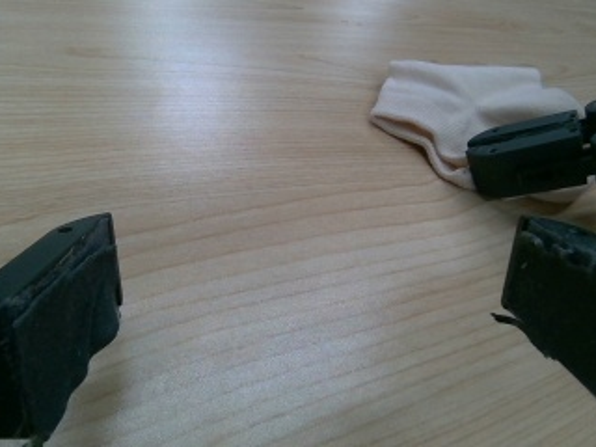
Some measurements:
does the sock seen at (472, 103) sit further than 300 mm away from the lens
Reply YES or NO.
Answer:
NO
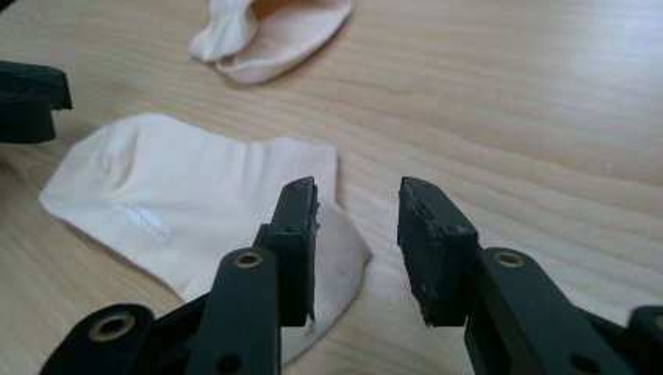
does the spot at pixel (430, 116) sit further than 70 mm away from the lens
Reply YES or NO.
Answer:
YES
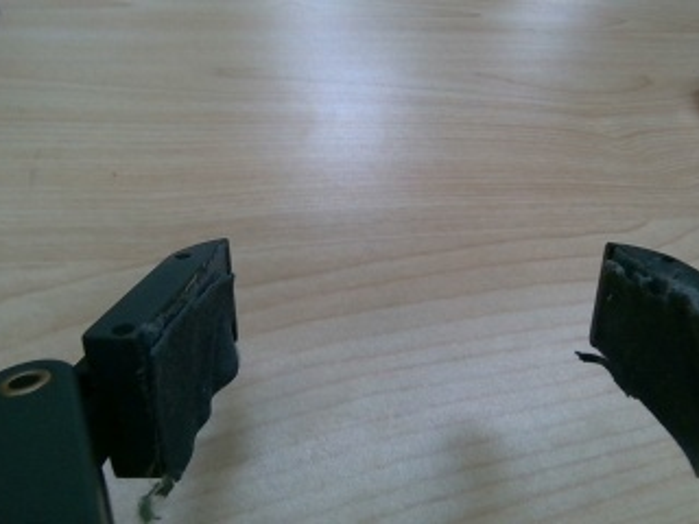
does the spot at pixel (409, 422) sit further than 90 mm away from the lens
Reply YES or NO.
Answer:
YES
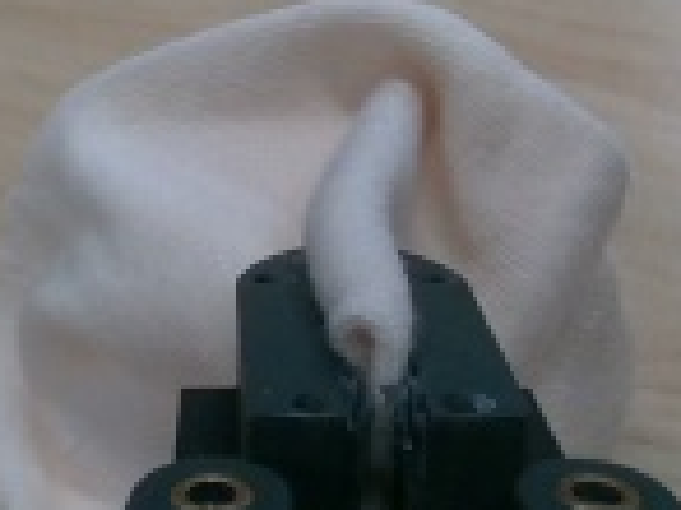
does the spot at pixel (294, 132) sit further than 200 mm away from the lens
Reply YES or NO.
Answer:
NO
